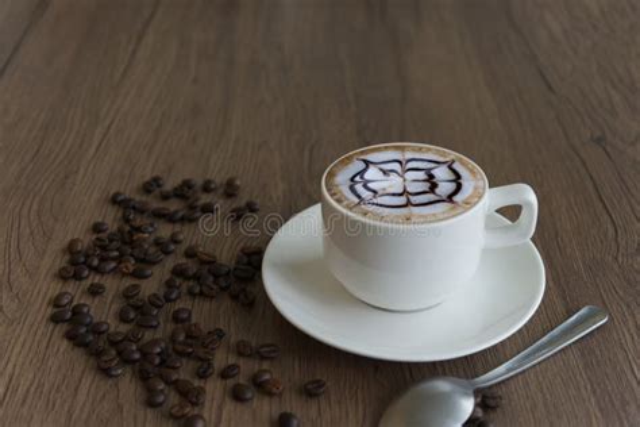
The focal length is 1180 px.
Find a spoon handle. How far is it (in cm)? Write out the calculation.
Location: (547, 345)
Edges: (474, 388), (605, 311)
Size in the image = √((605 − 474)² + (388 − 311)²) = 152 px
Actual size ≈ 7.9 cm
Depth = focal length × actual size ÷ size in the image = 1180 × 7.9 ÷ 152 = 61.3 cm
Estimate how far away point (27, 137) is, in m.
0.84
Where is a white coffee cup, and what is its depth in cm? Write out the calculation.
Location: (419, 246)
Edges: (327, 265), (535, 224)
Size in the image = √((535 − 327)² + (265 − 224)²) = 212 px
Actual size ≈ 10.8 cm
Depth = focal length × actual size ÷ size in the image = 1180 × 10.8 ÷ 212 = 60.1 cm
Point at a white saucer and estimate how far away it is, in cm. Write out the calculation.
Location: (400, 331)
Edges: (265, 288), (532, 312)
Size in the image = √((532 − 265)² + (312 − 288)²) = 268 px
Actual size ≈ 14.0 cm
Depth = focal length × actual size ÷ size in the image = 1180 × 14.0 ÷ 268 = 61.6 cm
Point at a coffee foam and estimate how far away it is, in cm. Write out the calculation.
Location: (405, 183)
Edges: (324, 181), (485, 185)
Size in the image = √((485 − 324)² + (185 − 181)²) = 161 px
Actual size ≈ 8.4 cm
Depth = focal length × actual size ÷ size in the image = 1180 × 8.4 ÷ 161 = 61.6 cm
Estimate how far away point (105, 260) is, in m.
0.69
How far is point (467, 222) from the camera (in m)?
0.59
